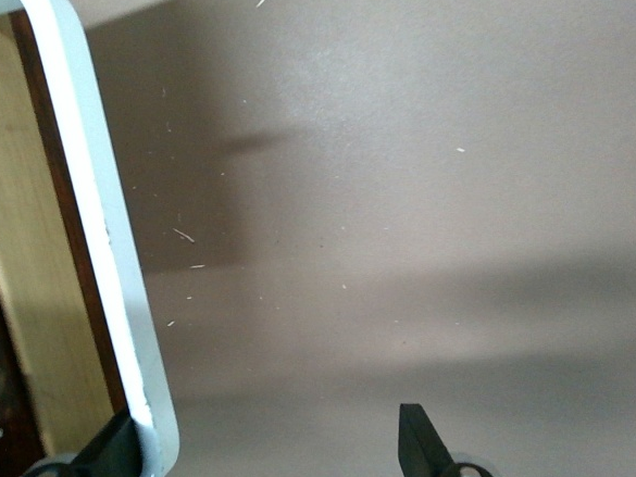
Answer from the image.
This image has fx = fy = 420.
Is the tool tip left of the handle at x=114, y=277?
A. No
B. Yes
A
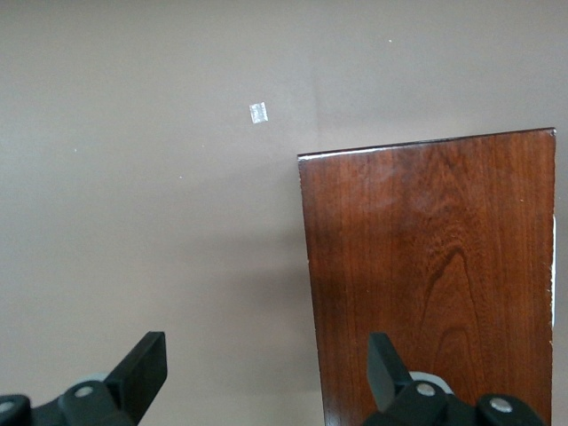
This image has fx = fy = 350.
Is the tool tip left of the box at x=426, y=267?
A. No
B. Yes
B
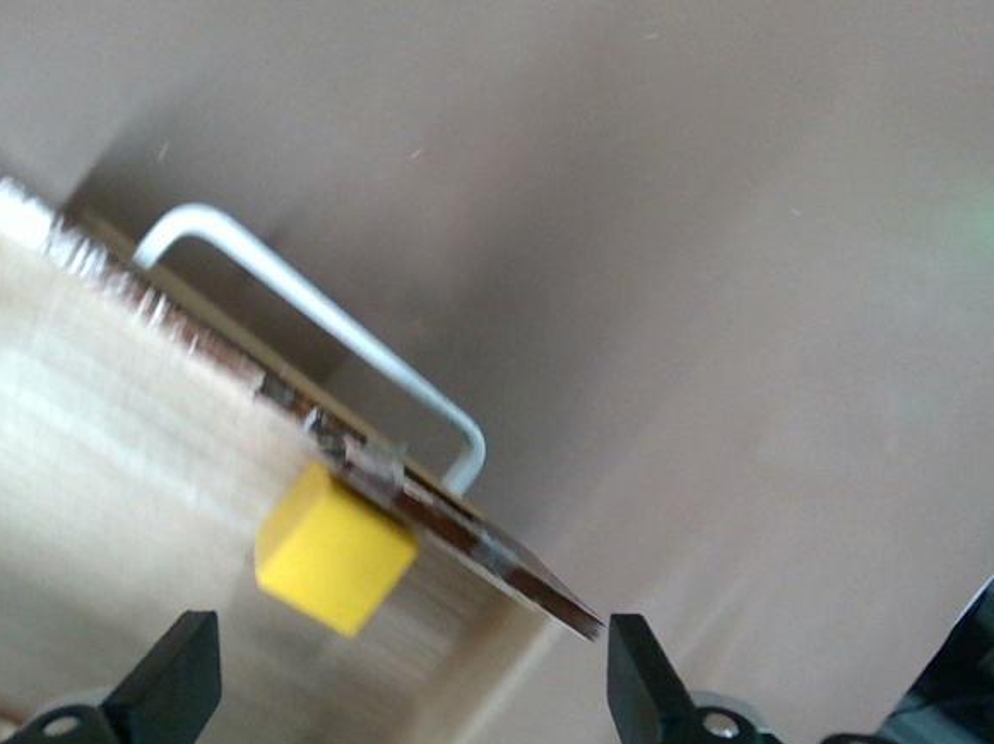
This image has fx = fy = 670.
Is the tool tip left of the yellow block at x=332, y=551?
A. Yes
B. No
B
